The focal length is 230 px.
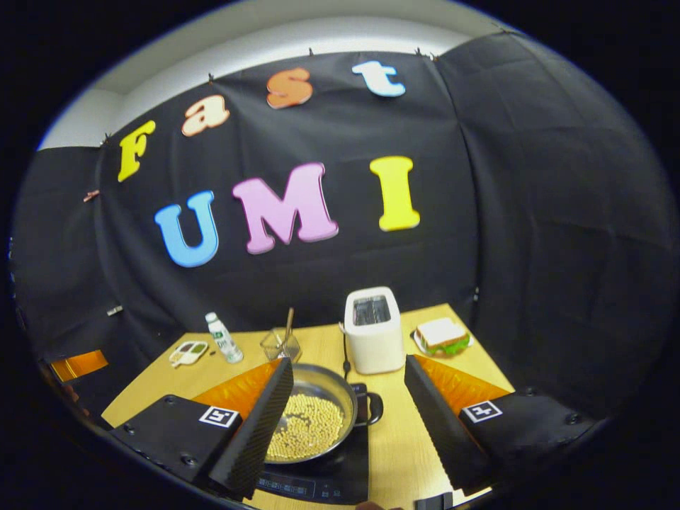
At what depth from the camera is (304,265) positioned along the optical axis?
2.967 feet

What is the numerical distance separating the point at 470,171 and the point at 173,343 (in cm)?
168.2

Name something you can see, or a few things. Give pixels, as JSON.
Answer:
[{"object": "induction cooktop", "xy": [344, 474]}]

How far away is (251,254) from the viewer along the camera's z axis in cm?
89.7

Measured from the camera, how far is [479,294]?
0.904 m

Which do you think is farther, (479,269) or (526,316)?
(479,269)

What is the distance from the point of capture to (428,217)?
862mm

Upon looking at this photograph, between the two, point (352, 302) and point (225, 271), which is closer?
point (352, 302)

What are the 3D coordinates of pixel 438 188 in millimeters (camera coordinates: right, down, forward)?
(399, -313, 838)

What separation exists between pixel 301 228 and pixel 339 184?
9.55 inches

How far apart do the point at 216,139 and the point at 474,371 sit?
1284mm

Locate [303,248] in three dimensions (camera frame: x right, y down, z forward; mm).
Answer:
(-144, -27, 891)

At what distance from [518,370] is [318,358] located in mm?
893

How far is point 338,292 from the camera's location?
36.54 inches

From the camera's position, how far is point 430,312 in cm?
69.9

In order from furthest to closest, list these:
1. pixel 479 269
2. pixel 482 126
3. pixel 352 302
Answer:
pixel 479 269 → pixel 482 126 → pixel 352 302

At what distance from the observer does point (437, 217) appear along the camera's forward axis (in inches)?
33.95

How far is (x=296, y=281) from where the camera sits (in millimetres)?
920
